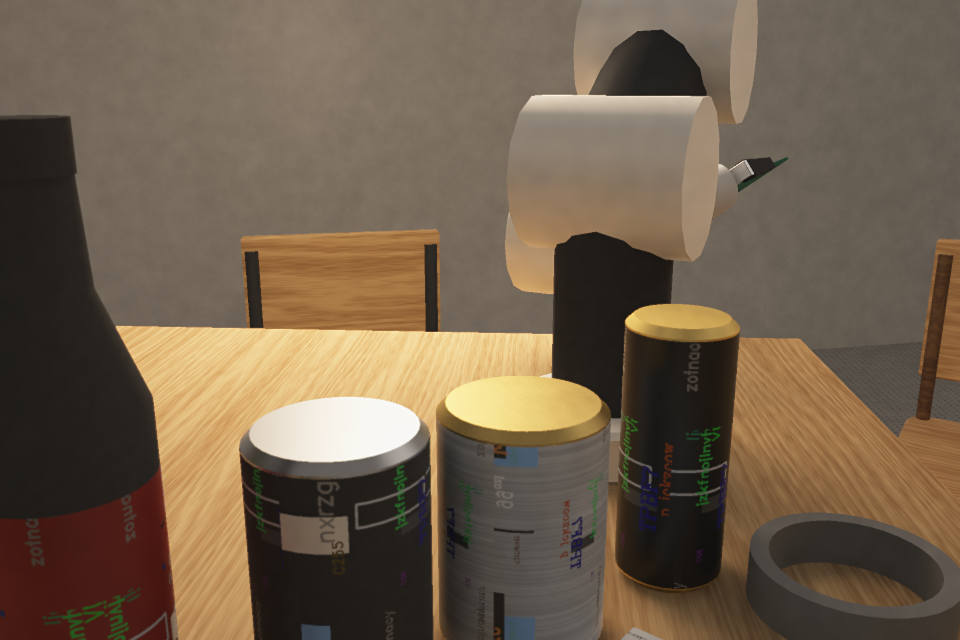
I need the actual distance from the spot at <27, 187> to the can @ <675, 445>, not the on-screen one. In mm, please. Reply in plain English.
That's roughly 283 millimeters.
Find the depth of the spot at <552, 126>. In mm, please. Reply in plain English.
Its depth is about 524 millimeters.
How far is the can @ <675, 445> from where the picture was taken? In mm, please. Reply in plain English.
Somewhere near 404 millimeters.
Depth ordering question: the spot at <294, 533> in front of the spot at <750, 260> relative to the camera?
yes
